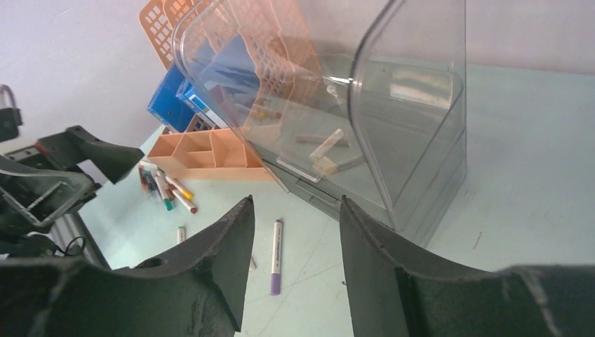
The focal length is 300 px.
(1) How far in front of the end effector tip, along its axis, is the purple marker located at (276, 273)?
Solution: Looks like 8.5 centimetres.
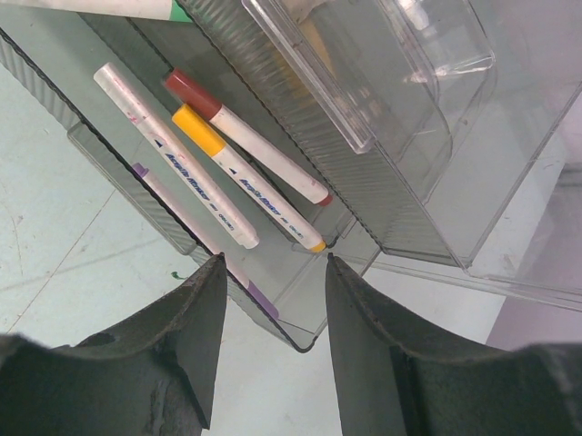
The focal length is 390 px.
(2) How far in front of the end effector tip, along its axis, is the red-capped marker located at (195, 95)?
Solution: Looks like 10.0 centimetres.
